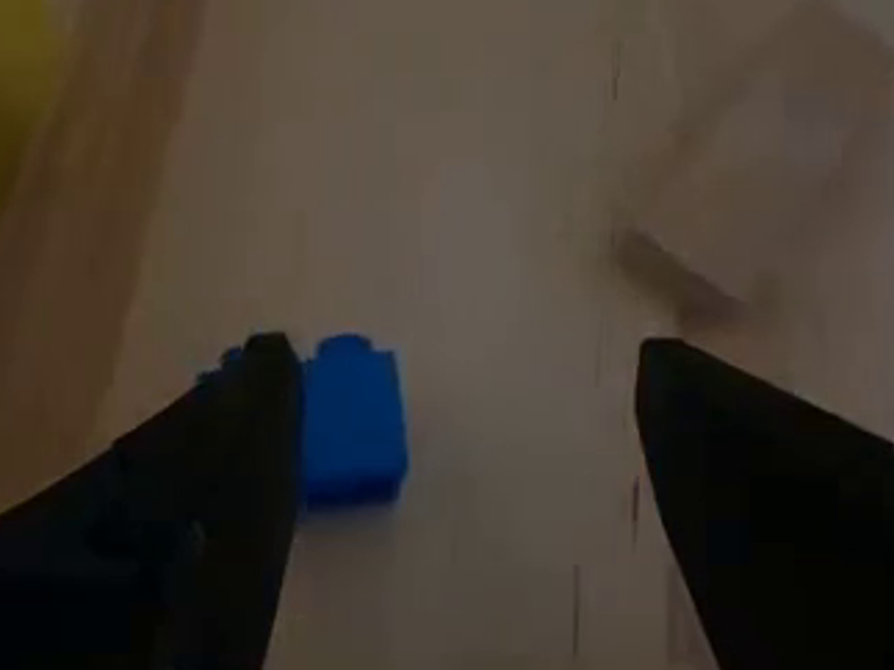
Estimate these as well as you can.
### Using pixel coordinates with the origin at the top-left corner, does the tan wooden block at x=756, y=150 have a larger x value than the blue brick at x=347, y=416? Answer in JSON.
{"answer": "yes"}

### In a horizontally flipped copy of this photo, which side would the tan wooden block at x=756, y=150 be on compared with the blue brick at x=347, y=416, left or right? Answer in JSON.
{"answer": "left"}

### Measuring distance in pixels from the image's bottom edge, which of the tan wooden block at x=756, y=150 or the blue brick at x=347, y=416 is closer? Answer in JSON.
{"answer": "the blue brick"}

